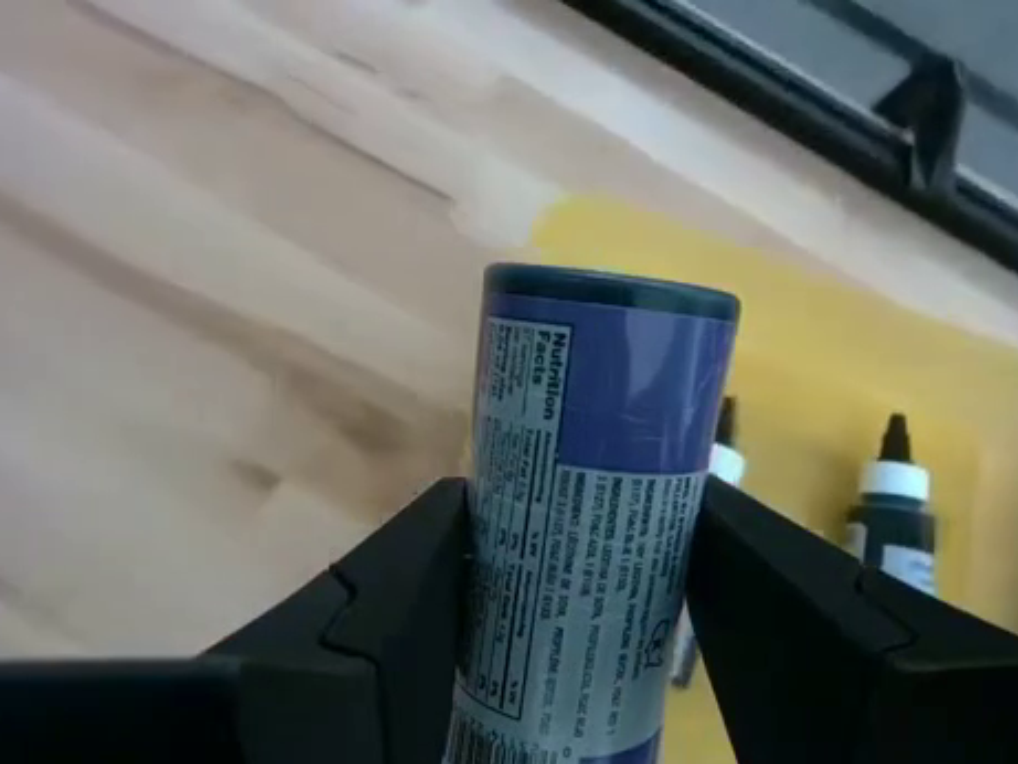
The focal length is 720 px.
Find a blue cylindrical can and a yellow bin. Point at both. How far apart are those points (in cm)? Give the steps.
Blue cylindrical can: at (588, 584), depth ≈ 8.8 cm
Yellow bin: at (966, 444), depth ≈ 33.5 cm
Difference across the image ≈ 20.1 cm
Depth difference = 33.5 − 8.8 = 24.7 cm
Distance = √(difference across the image² + depth difference²) = √(20.1² + 24.7²) = 31.8 cm
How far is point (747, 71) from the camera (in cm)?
36.4
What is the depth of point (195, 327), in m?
0.302
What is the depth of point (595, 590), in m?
0.088
